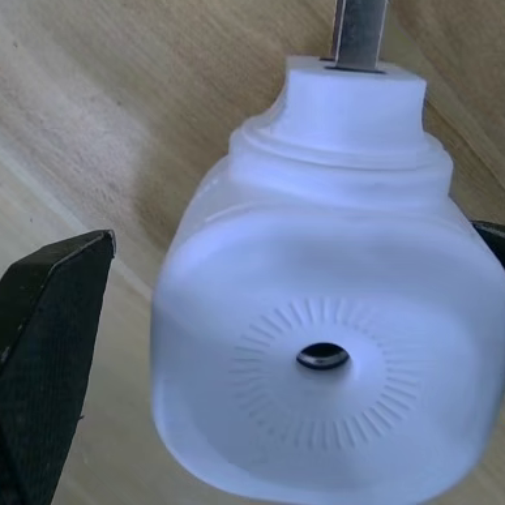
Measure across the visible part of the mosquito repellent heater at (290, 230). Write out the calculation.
Physical size ≈ 4.5 cm
Edge pixels: (179, 230), (475, 230)
Size in pixels = 475 - 179 = 296 px
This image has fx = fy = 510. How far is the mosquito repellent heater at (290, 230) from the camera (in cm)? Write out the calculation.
Depth = focal length * physical size / size in pixels = 510 * 4.5 / 296 = 7.8 cm
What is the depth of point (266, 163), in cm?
7.5
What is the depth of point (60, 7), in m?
0.10
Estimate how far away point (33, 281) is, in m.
0.07
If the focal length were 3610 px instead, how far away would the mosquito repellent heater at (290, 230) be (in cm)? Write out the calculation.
Depth = focal length * physical size / size in pixels = 3610 * 4.5 / 296 = 54.9 cm
